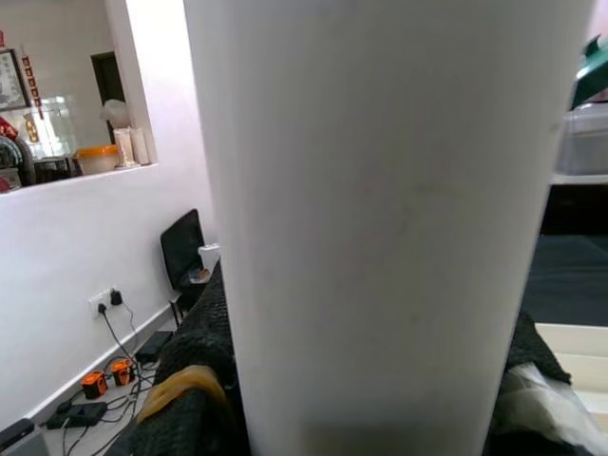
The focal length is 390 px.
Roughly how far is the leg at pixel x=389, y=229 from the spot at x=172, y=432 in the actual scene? Around 4.4 cm.
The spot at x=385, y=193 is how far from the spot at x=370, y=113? Just about 1.1 cm.
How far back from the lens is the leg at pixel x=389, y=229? Around 5.3 cm.
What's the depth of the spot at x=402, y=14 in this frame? Roughly 4.9 cm from the viewpoint.
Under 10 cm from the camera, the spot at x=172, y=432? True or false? True.
